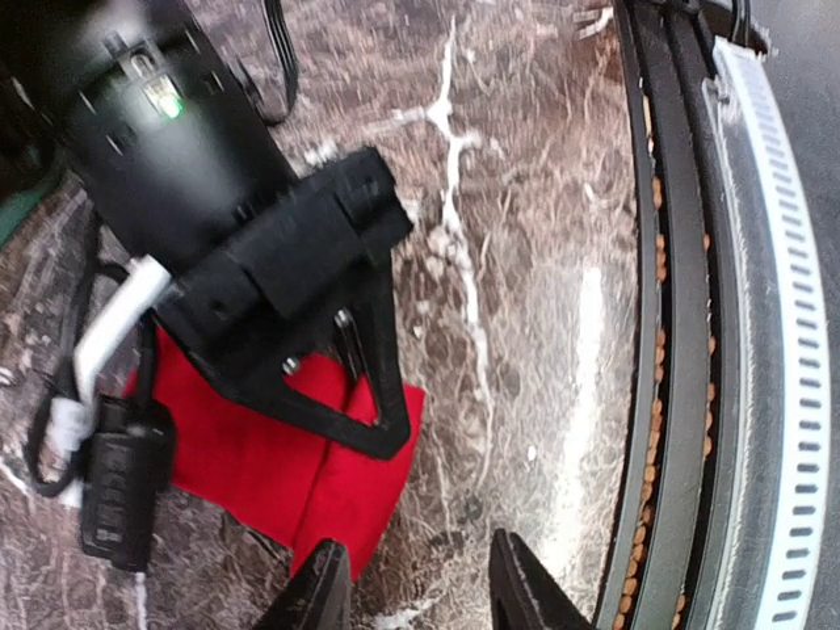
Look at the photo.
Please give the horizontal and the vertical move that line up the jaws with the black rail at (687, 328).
13.0 cm right and 0.3 cm up

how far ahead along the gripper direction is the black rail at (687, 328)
10.7 cm

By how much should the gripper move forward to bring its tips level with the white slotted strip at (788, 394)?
7.6 cm

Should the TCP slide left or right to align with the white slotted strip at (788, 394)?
right

